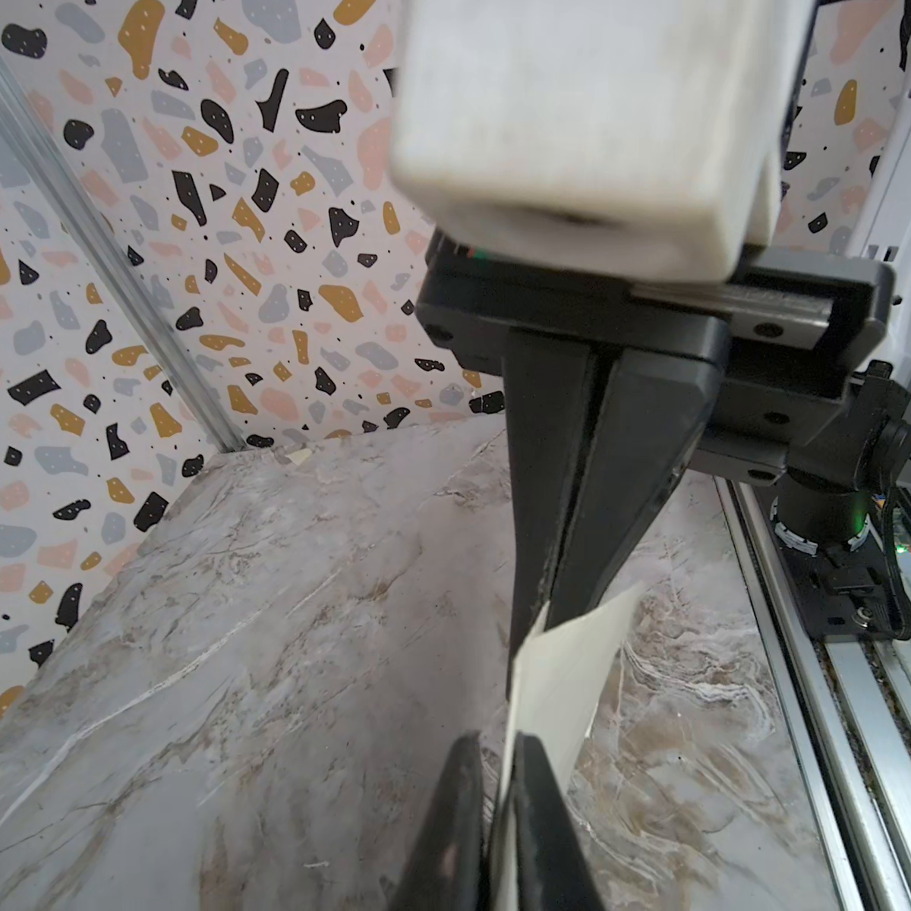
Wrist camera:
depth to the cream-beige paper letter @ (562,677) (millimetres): 111
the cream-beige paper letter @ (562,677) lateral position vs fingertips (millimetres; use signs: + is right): +15
